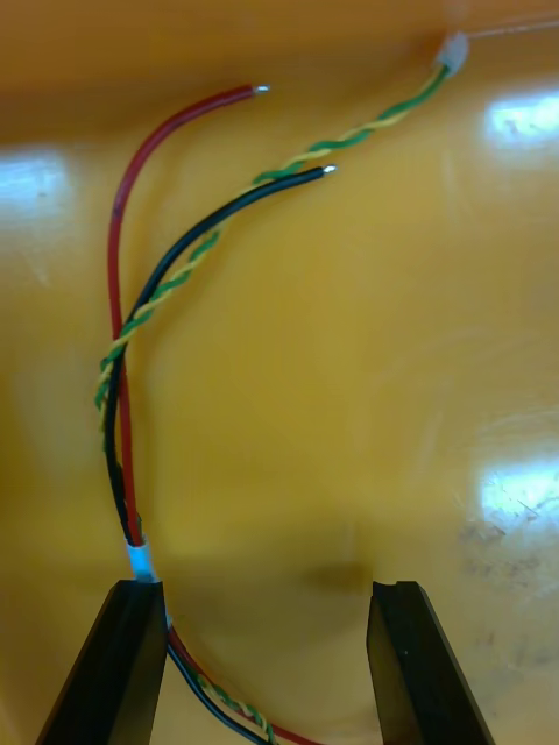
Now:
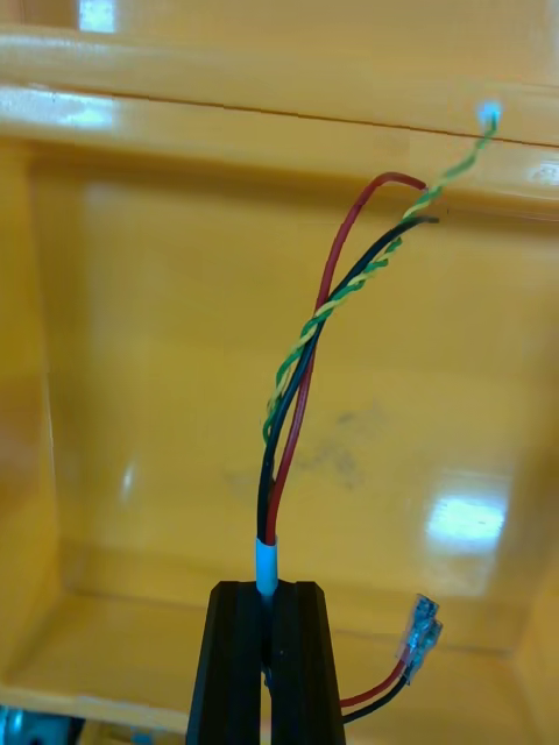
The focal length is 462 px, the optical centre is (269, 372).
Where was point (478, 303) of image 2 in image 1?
out of view
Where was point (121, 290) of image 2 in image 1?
[76, 410]
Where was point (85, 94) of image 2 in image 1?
out of view
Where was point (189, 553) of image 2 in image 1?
out of view
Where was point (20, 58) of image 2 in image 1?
out of view
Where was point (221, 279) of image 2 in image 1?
[308, 326]
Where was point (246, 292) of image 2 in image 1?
[373, 341]
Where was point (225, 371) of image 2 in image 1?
[353, 524]
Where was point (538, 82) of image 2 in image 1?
out of view
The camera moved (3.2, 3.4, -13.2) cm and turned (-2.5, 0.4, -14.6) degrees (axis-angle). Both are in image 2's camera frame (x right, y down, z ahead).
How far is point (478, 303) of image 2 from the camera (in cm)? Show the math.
In image 1: out of view, so can't triangulate
Estimated depth ≈ 21.7 cm
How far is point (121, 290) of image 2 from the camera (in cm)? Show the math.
In image 1: (76, 410)
Lens distortion: small
With the camera's turn undone = (76, 410) rotated by (2.5, -0.4, 14.6) degrees = (71, 340)
Parallax in x = 71 - 121 = -50 px
Pixels from centre = 71 - 269 = -198 px
Depth = (focal length * move right - pixels from centre * move ahead) / parallax = (462 * 3.2 - (-198) * (-13.2)) / (-50) = (1478.4 - 2613.6) / (-50) = -1135.2 / (-50) = 22.7 cm
